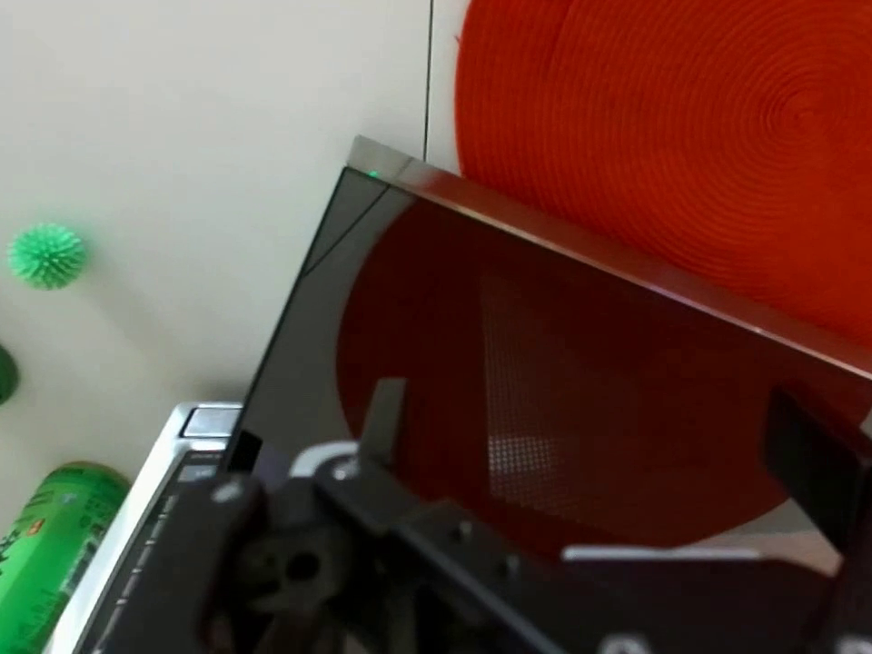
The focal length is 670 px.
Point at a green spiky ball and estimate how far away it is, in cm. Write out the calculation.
Location: (47, 257)
Opposite edges: (29, 284), (67, 227)
Span in the image = sqrt((67 - 29)^2 + (284 - 227)^2) = 69 px
Actual span: about 3.9 cm
Depth = focal length * actual span / span in the image = 670 * 3.9 / 69 = 37.9 cm
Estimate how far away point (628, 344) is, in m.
0.35
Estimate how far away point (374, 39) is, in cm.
33.8
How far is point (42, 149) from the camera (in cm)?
37.1
